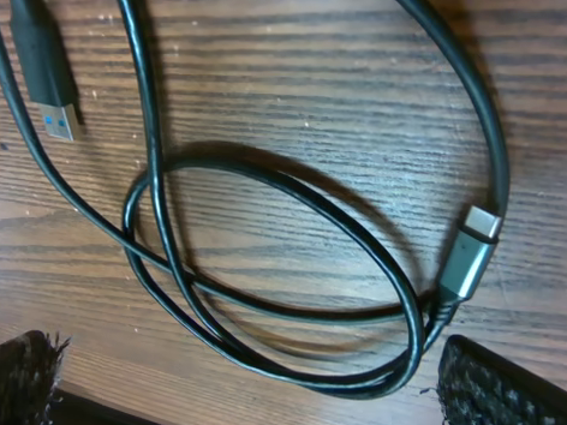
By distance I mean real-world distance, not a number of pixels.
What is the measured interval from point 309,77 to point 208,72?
0.029m

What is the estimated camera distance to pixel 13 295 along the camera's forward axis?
23.2 centimetres

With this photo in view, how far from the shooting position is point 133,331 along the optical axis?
0.701ft

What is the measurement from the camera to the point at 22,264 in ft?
0.674

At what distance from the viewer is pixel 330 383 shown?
0.535 feet

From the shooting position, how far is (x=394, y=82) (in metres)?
0.098

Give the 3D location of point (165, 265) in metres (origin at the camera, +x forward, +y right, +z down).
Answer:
(0.155, -0.048, 0.022)

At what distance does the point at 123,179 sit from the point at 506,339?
14.8 cm

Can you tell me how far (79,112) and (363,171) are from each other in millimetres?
97

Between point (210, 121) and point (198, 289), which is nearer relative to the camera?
point (210, 121)

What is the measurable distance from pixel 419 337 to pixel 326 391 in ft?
0.186

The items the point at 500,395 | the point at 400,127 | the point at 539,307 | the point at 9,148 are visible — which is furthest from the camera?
the point at 9,148

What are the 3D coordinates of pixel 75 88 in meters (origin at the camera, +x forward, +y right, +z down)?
(0.123, -0.069, -0.041)

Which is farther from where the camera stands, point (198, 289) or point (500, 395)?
point (198, 289)

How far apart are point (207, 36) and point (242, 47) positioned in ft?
0.033

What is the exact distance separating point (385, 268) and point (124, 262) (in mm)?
118

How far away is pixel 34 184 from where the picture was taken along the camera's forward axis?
0.526 feet

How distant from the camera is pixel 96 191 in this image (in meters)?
0.151

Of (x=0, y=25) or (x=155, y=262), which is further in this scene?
(x=155, y=262)

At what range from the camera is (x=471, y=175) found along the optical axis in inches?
4.23

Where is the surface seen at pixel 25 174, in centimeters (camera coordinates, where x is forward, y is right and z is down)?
(15.8, -11.0, -1.6)

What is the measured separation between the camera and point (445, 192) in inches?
4.42

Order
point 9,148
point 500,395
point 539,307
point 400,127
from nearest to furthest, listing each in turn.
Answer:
point 500,395 → point 400,127 → point 539,307 → point 9,148
